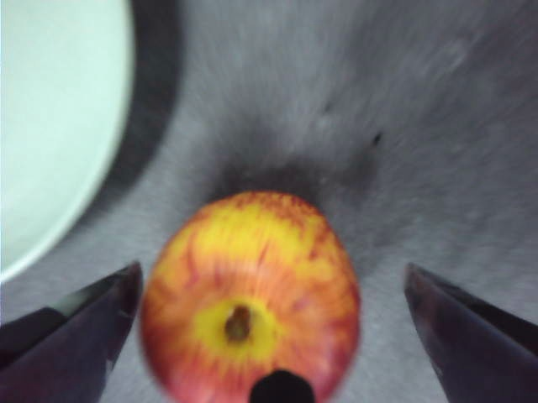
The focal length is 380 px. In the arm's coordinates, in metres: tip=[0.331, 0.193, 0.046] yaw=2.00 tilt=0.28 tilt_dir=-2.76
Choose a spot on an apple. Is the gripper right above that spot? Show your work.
Apple: pixel (250, 294)
Going straight down, the gripper lands at: (275, 273)
Error right in the image: about -0.007 m
Error up in the image: about 0.003 m
Image right, in the arm's axes = (cos(yaw), sin(yaw)) = (cos(2.00), sin(2.00)) = (-0.416, 0.909)
Image up, in the arm's axes = (-sin(yaw), cos(yaw)) = (-0.909, -0.416)
Move = error right * image right + error up * image up = -0.007 * (-0.416, 0.909) + 0.003 * (-0.909, -0.416) = (0.000, -0.008) m
Target = tip + move = (0.331, 0.193) + (0.000, -0.008) = (0.331, 0.185) m
Length of the move = sqrt(0.000^2 + (-0.008)^2) = 0.008 m
Lined up (within 0.02 m)? 0.008 < 0.02, so yes
